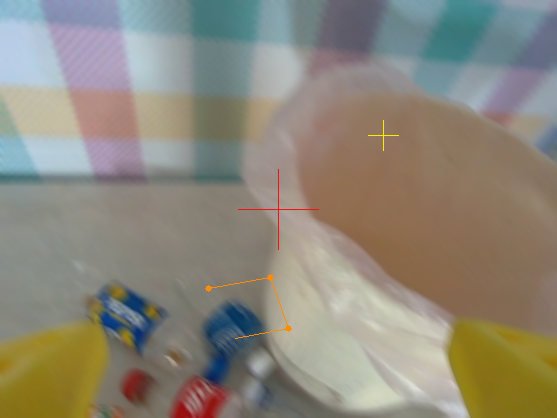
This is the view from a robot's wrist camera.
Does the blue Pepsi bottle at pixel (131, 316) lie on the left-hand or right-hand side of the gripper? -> left
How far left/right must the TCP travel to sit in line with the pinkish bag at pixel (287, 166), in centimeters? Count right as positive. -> 0.9
